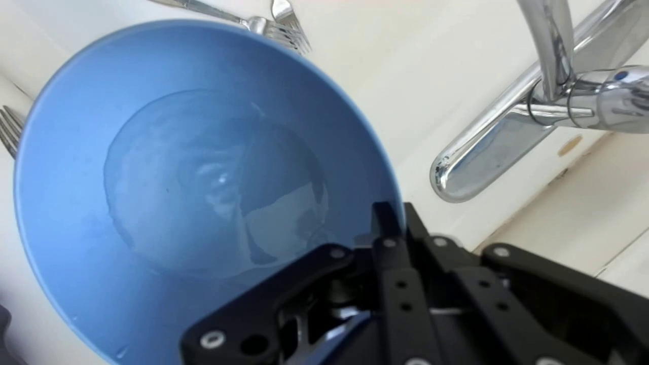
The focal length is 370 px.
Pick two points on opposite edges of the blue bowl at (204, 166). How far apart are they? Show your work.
Real size ~ 15.1 cm
Edge pixels: (34, 271), (326, 77)
Size in the image = sqrt((326 - 34)**2 + (271 - 77)**2) = 351 px
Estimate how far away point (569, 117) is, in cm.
30.5
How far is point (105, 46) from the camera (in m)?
0.144
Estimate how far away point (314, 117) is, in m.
0.174
